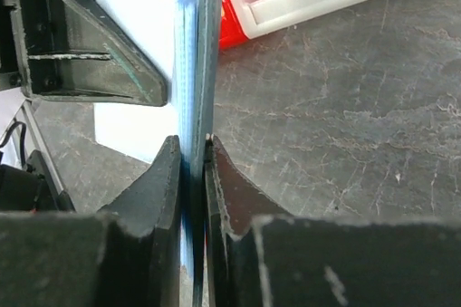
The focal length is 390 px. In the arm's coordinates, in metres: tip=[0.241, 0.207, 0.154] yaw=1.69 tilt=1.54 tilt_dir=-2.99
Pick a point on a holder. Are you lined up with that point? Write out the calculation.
Holder: pixel (145, 30)
Going straight down, the gripper lands at: (356, 234)
Gap right in the picture ≈ -0.020 m
Gap up in the picture ≈ 0.064 m
Picture right, in the arm's axes = (cos(yaw), sin(yaw)) = (cos(1.69), sin(1.69)) = (-0.119, 0.993)
Picture up, in the arm's axes = (-sin(yaw), cos(yaw)) = (-0.993, -0.119)
Move = gap right × picture right + gap up × picture up = -0.020 × (-0.119, 0.993) + 0.064 × (-0.993, -0.119) = (-0.061, -0.027) m
Target = tip + move = (0.241, 0.207) + (-0.061, -0.027) = (0.180, 0.180) m
Length of the move = √((-0.061)² + (-0.027)²) = 0.067 m
Lined up (within 0.02 m)? 0.067 ≥ 0.02, so no
